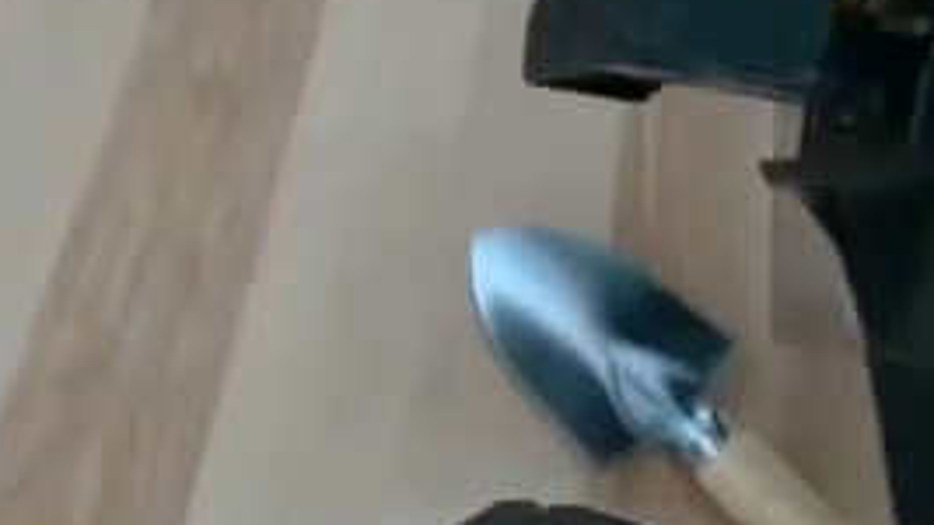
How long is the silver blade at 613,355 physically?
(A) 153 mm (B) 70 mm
B
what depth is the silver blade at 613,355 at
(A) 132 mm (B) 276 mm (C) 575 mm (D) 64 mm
B
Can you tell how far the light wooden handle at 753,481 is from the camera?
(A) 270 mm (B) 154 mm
A
